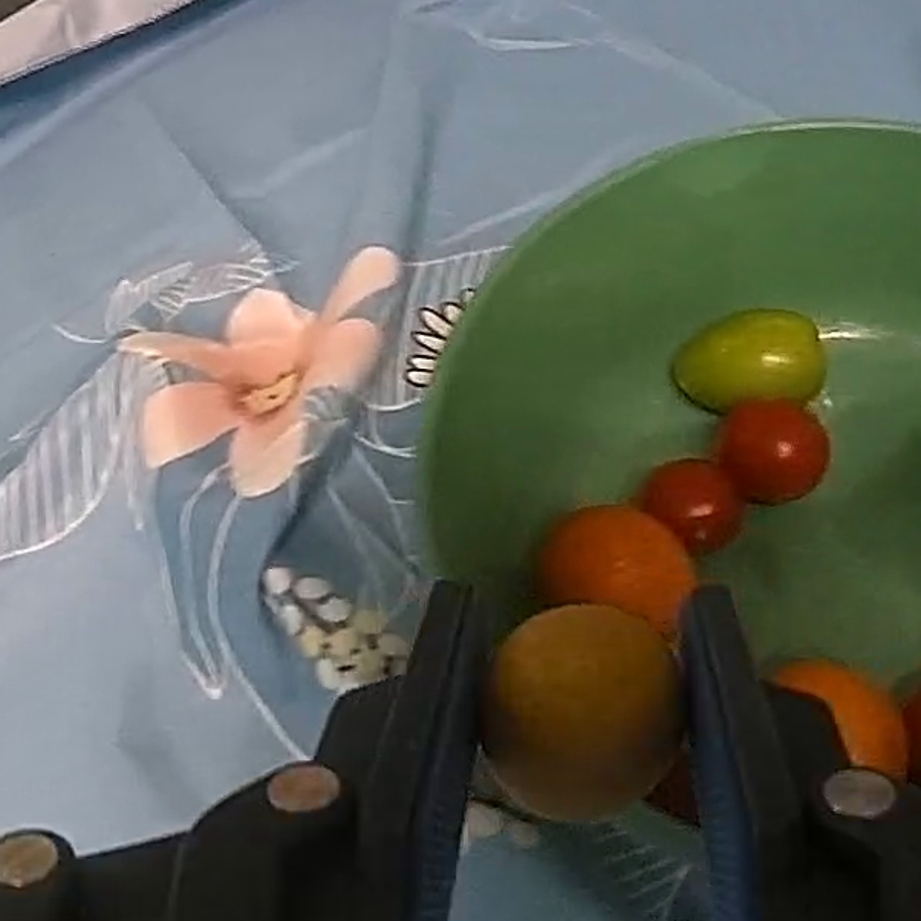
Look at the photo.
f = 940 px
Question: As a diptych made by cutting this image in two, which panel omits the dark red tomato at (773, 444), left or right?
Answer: left

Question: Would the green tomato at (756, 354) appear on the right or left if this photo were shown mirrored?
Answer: left

